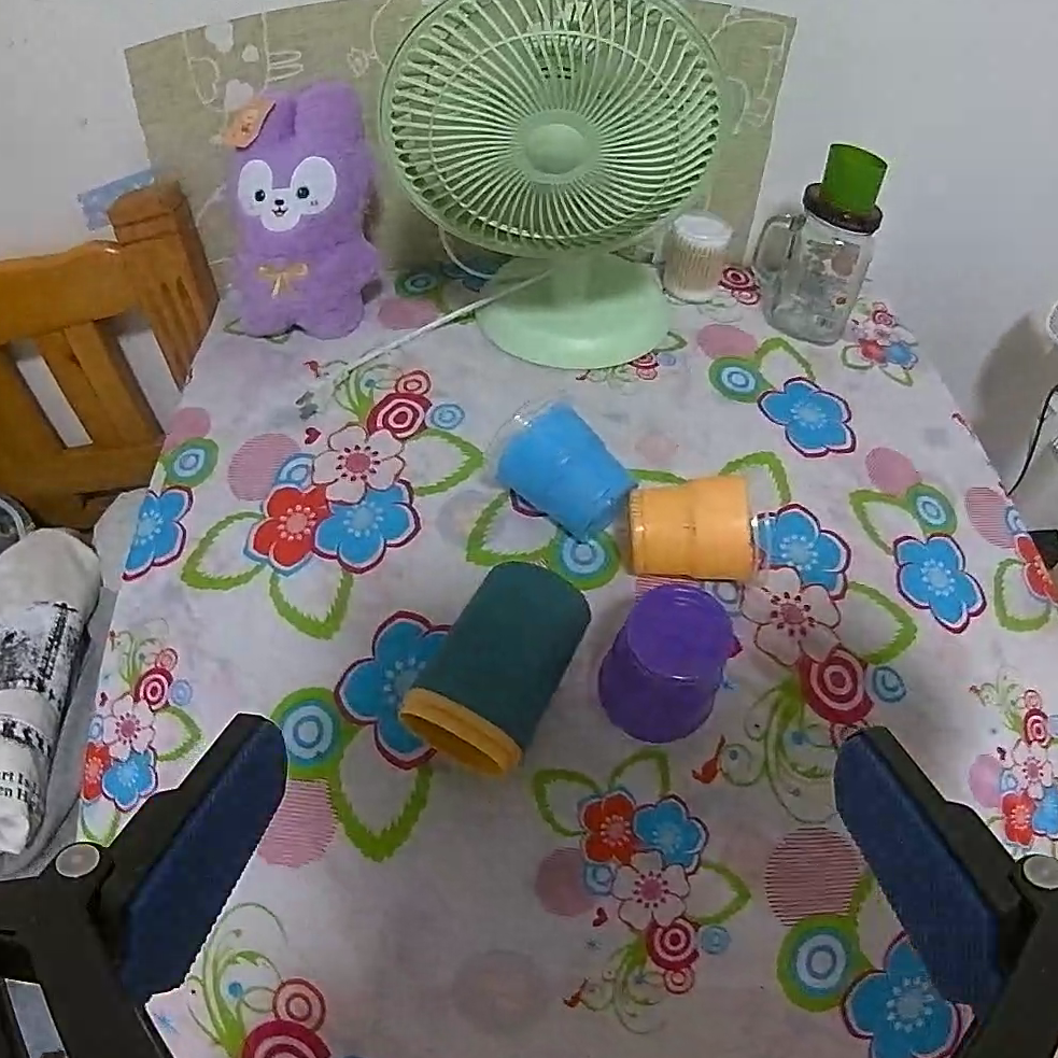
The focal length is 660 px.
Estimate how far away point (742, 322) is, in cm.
60.3
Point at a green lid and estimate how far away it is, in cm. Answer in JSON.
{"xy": [851, 171], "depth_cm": 45.7}
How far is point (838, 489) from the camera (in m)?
0.48
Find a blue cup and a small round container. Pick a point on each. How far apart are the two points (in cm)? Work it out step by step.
Blue cup: pixel (547, 453), depth ≈ 41.2 cm
Small round container: pixel (660, 676), depth ≈ 30.8 cm
Offset across the image ≈ 13.0 cm
Depth offset = 41.2 - 30.8 = 10.4 cm
Total distance = √(offset across the image² + depth offset²) = √(13.0² + 10.4²) = 16.6 cm
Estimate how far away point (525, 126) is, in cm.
33.7
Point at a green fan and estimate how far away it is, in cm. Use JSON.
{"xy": [552, 113], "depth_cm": 33.0}
